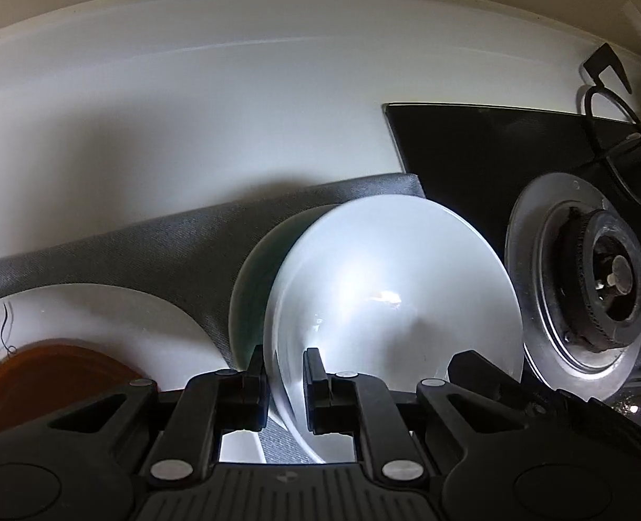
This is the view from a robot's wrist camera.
Query: Does the black gas hob near (x=476, y=149) or the white bowl near (x=392, y=290) sit farther from the camera?
Result: black gas hob
Query: If I'm looking through this camera, how far away is point (x=519, y=489), in m? A rough figure will do. Digits only.
Result: 0.05
Query: Let me check the distance from the black gas hob near (x=476, y=149) to the white bowl near (x=392, y=290). I need it in m. A rough figure will do. Digits only.
Result: 0.18
Query: If you measured straight from the brown plate near (x=51, y=380) to the silver burner near (x=602, y=280) with a ruler, what would you get, in m? A rough figure will do. Digits only.
Result: 0.38
Query: Let me know the depth of the brown plate near (x=51, y=380). I need it in m. A rough figure will do. Digits only.
Result: 0.17
Query: Can you tell if the silver burner near (x=602, y=280) is closer to the camera than the grey mat near (x=135, y=259)? True or false?
Result: False.
Query: Say how far the white counter near (x=135, y=122) is from the grey mat near (x=135, y=259). I need it in m. A rough figure will do. Digits only.
Result: 0.10
Query: Can you tell how far point (x=239, y=54) is from the camera, in m? A rough figure will do. Digits only.
Result: 0.27
